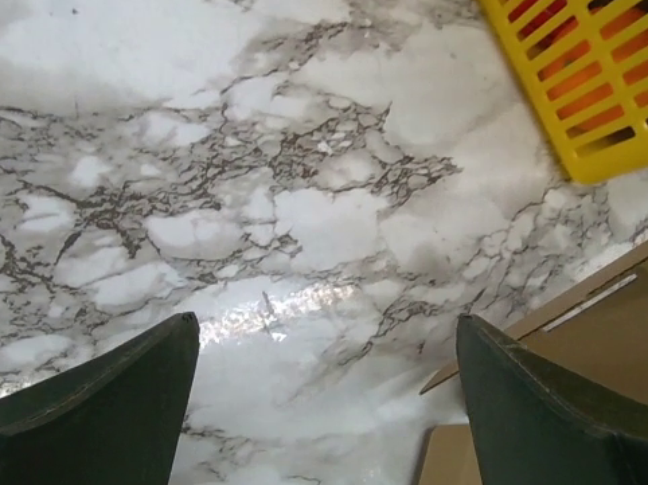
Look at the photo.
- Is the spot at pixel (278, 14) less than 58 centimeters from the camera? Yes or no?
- Yes
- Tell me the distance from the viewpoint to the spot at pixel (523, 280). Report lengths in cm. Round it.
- ~31 centimeters
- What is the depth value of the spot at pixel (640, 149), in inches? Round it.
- ~12 inches
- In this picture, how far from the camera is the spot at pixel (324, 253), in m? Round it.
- ~0.25 meters
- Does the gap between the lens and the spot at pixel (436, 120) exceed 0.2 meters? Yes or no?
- Yes
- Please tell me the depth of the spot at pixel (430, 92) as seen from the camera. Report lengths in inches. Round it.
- ~13 inches
